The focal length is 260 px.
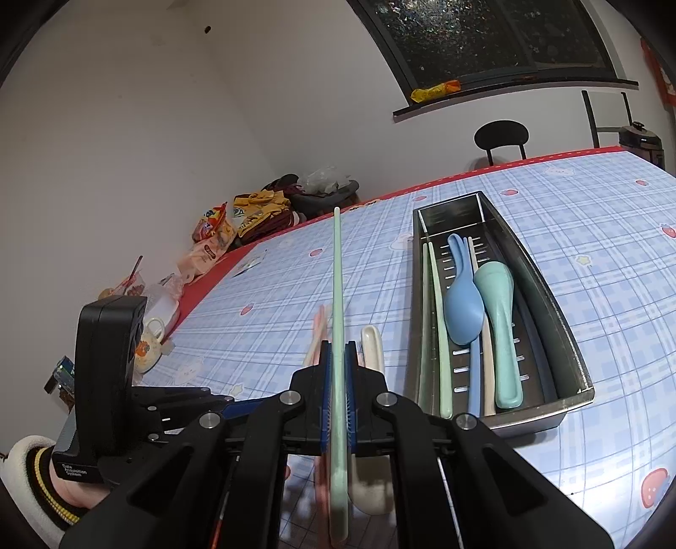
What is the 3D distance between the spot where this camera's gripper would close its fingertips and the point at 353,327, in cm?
12.5

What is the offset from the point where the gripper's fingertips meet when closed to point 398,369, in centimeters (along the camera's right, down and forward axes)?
(4.6, 3.1, 5.7)

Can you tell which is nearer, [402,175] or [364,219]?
[364,219]

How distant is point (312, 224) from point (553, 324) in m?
0.596

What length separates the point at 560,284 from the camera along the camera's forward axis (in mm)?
160

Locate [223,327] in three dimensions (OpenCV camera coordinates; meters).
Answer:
(-0.183, 0.076, 0.391)

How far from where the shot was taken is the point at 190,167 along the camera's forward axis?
92.6 centimetres

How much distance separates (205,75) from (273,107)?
479 mm

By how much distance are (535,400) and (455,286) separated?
4.45 inches

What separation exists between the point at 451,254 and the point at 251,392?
26.0cm

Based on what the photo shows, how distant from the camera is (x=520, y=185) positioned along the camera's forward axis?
0.328 m

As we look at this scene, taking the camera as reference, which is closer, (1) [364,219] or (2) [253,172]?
(1) [364,219]

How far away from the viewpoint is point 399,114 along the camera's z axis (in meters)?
1.013

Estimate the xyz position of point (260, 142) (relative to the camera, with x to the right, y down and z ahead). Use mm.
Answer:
(-447, -814, 1326)

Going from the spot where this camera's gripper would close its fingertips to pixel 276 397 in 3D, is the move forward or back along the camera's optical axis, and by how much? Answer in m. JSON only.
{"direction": "back", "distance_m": 0.050}

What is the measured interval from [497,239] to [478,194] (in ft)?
0.255

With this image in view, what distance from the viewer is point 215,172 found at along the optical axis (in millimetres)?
1048

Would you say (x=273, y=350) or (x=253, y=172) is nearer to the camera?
(x=273, y=350)

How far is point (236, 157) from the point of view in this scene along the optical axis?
1.170 metres

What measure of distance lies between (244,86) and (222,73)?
217mm

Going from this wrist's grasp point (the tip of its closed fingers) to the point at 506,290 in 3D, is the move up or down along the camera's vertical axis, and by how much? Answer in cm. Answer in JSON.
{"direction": "up", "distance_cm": 2.9}

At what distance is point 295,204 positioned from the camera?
3.641ft

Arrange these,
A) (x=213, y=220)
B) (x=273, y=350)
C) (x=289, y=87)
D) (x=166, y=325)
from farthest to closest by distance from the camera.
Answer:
(x=289, y=87)
(x=213, y=220)
(x=166, y=325)
(x=273, y=350)

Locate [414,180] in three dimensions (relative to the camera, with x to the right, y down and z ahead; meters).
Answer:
(0.394, -0.506, 1.198)

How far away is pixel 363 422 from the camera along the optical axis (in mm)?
73

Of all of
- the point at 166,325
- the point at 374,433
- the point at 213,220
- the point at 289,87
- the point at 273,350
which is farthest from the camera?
the point at 289,87

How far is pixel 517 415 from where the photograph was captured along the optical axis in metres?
0.082
